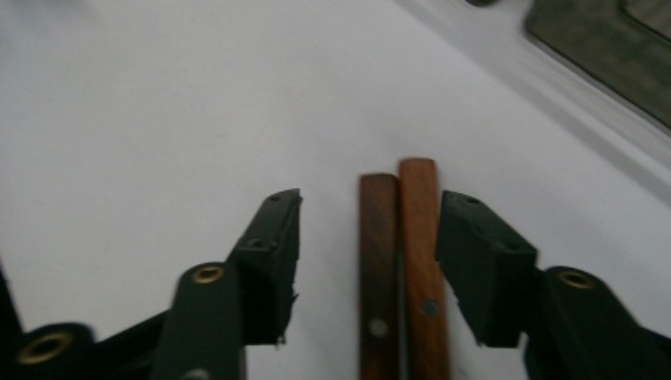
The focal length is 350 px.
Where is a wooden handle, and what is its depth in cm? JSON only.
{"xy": [379, 201], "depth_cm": 13.7}
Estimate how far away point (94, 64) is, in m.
0.197
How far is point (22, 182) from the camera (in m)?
0.166
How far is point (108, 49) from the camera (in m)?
0.201
